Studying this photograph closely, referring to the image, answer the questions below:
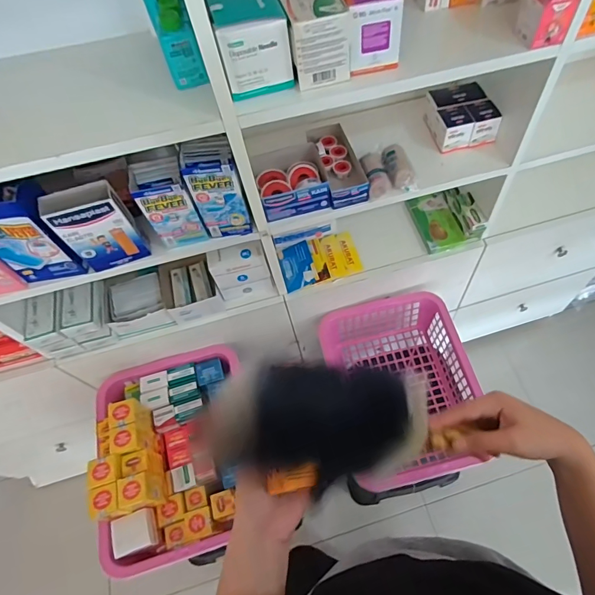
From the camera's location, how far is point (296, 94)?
563mm

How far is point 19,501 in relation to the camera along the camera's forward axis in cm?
137.9

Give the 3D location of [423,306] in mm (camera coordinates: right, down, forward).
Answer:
(318, 24, 972)

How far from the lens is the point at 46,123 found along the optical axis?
2.348 feet

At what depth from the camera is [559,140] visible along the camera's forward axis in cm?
105.5

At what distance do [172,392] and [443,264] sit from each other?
0.716m

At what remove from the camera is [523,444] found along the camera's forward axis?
0.347 metres

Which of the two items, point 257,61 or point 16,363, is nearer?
point 257,61

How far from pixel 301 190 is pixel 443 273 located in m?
0.499

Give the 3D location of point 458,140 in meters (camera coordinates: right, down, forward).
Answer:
(0.312, -0.299, 0.752)

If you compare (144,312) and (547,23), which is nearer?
(547,23)

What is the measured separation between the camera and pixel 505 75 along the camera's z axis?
68.5 cm

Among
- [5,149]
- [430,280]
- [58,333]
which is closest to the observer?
[5,149]

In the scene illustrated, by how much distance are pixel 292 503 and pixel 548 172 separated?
1.174 metres

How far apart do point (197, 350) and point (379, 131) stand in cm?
63.5

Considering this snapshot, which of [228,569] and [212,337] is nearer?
[228,569]

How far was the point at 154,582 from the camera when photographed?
4.206 ft

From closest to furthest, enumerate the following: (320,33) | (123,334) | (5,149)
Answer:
(320,33) → (5,149) → (123,334)

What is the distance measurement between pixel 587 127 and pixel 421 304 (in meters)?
0.636

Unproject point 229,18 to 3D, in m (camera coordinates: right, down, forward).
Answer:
(-0.075, -0.327, 0.503)

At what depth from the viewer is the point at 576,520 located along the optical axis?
352mm

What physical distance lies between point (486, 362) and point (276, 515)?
1.294 m

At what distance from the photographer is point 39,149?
722 millimetres
